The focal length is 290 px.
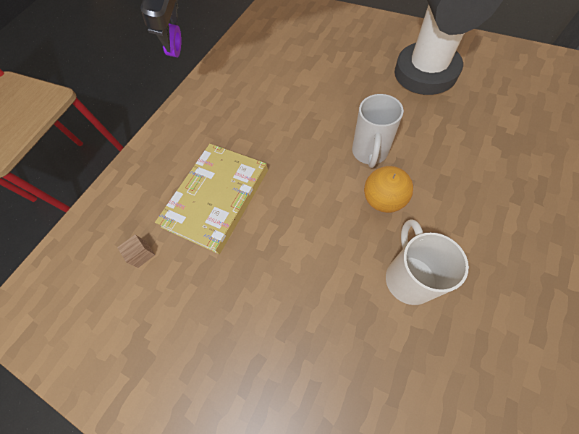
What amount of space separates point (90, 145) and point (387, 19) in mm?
1652

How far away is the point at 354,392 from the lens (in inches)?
15.64

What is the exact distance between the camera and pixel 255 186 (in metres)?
0.53

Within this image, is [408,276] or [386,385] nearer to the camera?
[408,276]

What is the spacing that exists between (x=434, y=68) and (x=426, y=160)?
19.8 centimetres

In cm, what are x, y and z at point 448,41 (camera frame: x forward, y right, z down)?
(52.9, 29.2, -32.2)

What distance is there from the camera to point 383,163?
549 millimetres

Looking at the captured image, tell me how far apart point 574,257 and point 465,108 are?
326 mm

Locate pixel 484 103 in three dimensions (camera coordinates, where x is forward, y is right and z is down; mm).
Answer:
(588, 398, -231)

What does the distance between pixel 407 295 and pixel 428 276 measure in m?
0.07

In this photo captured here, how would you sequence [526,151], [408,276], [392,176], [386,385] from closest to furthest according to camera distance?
[408,276] → [386,385] → [392,176] → [526,151]

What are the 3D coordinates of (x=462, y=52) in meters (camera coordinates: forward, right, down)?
(0.655, 0.392, -0.374)

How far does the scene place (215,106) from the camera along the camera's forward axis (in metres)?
0.65

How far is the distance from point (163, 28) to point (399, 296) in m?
0.56

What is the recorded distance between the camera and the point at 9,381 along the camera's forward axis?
1.15 metres

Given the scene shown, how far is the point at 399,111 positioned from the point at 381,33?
1.178 ft

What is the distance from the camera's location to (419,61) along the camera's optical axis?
1.917ft

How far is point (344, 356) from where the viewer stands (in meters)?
0.42

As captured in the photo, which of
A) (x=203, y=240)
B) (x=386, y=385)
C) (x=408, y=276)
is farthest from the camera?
(x=203, y=240)

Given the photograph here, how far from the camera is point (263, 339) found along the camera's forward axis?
0.43 metres

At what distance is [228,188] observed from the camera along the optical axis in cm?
52.6

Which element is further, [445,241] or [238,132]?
[238,132]

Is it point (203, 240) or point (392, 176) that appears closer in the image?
point (392, 176)
